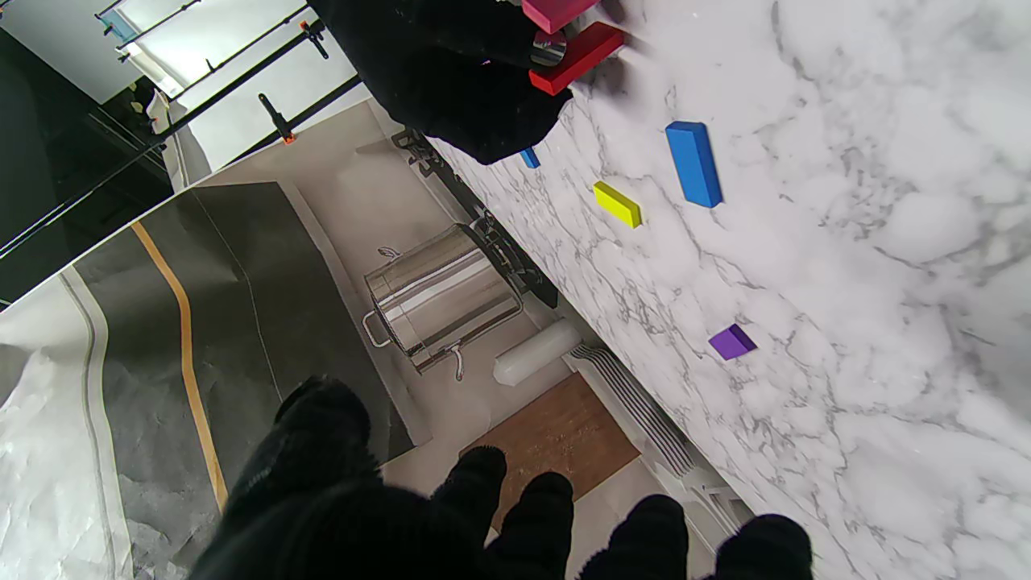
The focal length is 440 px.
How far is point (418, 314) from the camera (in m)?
0.854
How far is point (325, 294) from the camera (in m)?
0.919
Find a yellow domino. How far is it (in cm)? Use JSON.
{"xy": [616, 205], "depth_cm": 32.1}
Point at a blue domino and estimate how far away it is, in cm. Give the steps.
Location: (693, 162)
Edge pixels: (683, 121), (705, 206)
Apparent size = √((705 − 683)² + (206 − 121)²) = 88 px
True size ≈ 4.5 cm
Distance = focal length × true size ÷ apparent size = 440 × 4.5 ÷ 88 = 22.5 cm
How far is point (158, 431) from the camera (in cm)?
80.7
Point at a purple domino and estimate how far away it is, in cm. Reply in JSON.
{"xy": [733, 342], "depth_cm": 30.3}
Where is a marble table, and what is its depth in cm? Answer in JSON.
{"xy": [846, 266], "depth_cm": 18.0}
